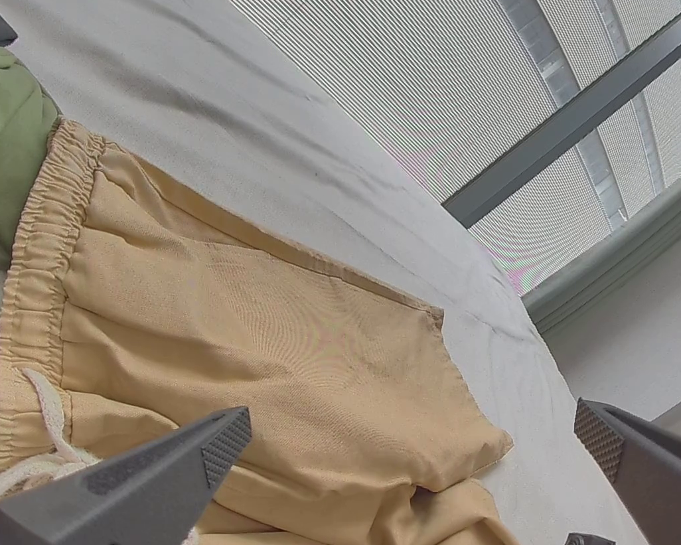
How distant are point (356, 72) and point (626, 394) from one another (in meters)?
1.998

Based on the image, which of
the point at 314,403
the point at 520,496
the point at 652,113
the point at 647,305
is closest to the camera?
the point at 314,403

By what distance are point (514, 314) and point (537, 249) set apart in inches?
26.66

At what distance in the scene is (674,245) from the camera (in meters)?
1.366

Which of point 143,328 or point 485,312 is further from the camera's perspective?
point 485,312

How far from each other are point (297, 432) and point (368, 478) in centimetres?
5.8

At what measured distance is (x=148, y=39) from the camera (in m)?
0.342

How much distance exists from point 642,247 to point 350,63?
1.779 m

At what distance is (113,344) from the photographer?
13.1 centimetres

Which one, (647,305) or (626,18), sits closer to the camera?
(626,18)

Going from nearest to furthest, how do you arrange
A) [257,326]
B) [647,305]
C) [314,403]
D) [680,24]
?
[314,403] < [257,326] < [680,24] < [647,305]

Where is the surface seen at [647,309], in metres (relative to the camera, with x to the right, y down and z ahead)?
(1.644, 0.244, 1.415)

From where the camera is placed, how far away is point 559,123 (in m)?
1.116

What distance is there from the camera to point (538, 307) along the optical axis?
171.4cm

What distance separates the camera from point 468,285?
31.09 inches

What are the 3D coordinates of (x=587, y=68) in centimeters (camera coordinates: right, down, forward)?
(92.9, -78.5, 96.4)

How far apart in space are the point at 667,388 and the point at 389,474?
77.72 inches

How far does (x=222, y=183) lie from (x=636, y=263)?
2.086 meters

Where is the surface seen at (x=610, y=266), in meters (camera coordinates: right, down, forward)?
(1.458, -0.003, 1.521)

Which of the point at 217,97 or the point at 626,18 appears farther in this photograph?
the point at 626,18

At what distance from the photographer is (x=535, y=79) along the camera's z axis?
3.377 feet

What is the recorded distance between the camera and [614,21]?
808 mm

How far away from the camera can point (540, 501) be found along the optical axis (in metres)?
0.378
